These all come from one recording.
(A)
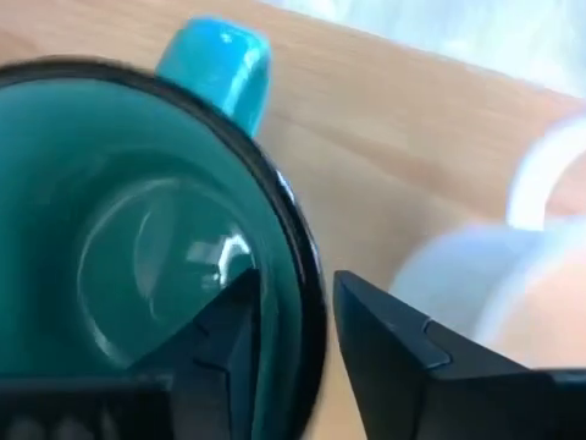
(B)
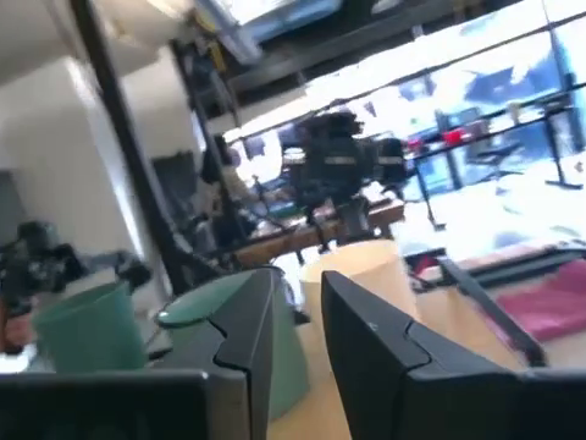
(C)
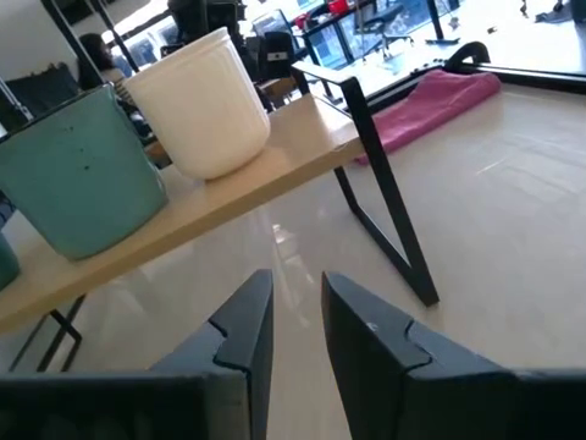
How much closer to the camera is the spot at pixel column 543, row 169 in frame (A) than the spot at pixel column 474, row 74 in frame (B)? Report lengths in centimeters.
445.1cm.
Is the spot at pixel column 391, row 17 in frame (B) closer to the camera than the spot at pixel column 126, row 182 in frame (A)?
No.
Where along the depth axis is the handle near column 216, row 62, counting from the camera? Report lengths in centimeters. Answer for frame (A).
11.2cm.
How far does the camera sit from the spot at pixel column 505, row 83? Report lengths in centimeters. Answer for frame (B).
459.6cm.
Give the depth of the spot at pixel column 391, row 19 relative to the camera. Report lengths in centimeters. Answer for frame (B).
467.2cm.
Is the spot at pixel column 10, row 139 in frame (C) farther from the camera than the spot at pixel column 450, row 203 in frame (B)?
No.
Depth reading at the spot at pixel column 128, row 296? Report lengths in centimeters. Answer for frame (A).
12.9cm.
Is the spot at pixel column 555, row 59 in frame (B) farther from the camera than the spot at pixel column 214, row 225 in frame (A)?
Yes.
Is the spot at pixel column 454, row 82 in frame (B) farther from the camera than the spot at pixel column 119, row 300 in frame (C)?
Yes.
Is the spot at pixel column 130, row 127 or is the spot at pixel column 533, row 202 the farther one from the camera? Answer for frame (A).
The spot at pixel column 533, row 202.
